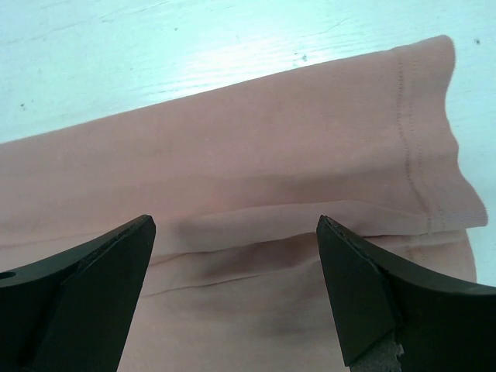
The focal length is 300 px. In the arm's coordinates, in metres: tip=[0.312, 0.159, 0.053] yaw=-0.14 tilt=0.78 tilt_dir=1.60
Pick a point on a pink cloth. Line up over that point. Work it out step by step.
Pink cloth: at (236, 167)
Going straight down, the gripper lands at: (248, 210)
Offset right in the picture: about -0.008 m
Offset up in the picture: about 0.026 m
Picture right, in the arm's axes = (cos(yaw), sin(yaw)) = (cos(-0.14), sin(-0.14)) = (0.990, -0.140)
Picture up, in the arm's axes = (-sin(yaw), cos(yaw)) = (0.140, 0.990)
Move = offset right * picture right + offset up * picture up = -0.008 * (0.990, -0.140) + 0.026 * (0.140, 0.990) = (-0.004, 0.027) m
New position = tip + move = (0.312, 0.159) + (-0.004, 0.027) = (0.308, 0.186) m
Distance to move = sqrt((-0.004)^2 + 0.027^2) = 0.027 m
Lined up to begin with (within 0.02 m)? 0.027 >= 0.02, so no
